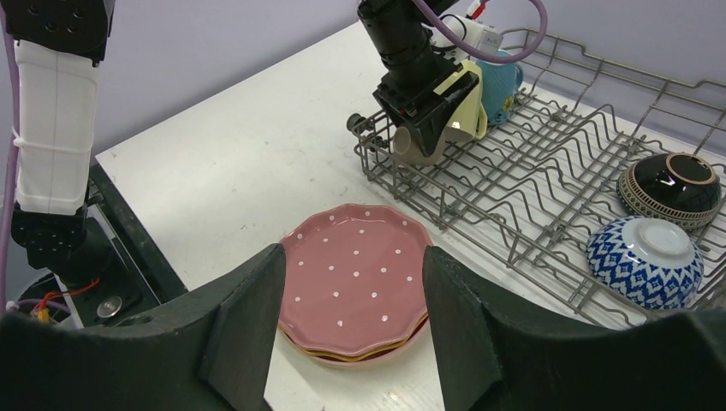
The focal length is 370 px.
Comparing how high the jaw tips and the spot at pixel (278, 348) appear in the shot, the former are higher.
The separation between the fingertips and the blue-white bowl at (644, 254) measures 398 millimetres.
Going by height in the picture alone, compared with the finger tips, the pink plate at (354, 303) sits lower.
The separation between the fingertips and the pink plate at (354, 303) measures 263 millimetres.
